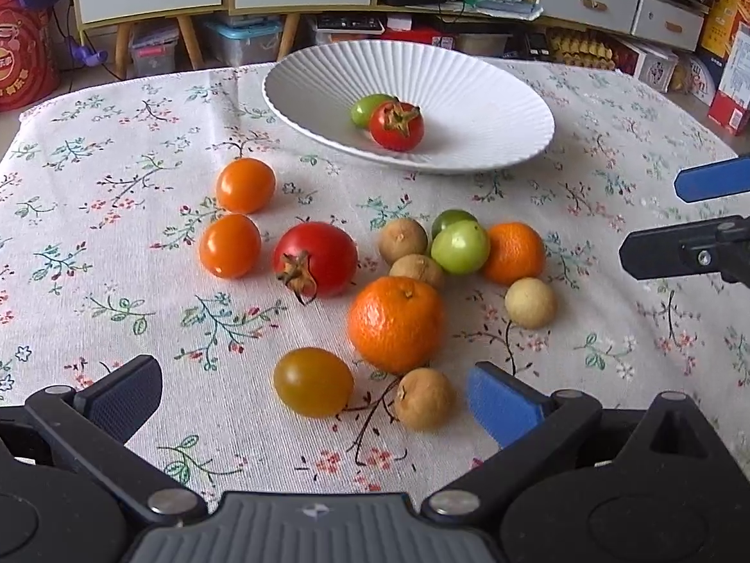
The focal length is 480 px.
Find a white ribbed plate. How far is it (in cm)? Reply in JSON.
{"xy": [484, 119], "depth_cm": 34.3}
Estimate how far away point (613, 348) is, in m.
0.212
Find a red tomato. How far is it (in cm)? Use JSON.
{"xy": [316, 255], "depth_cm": 21.8}
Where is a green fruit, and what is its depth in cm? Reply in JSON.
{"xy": [462, 246], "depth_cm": 21.9}
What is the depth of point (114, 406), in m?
0.107
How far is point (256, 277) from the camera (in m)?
0.246
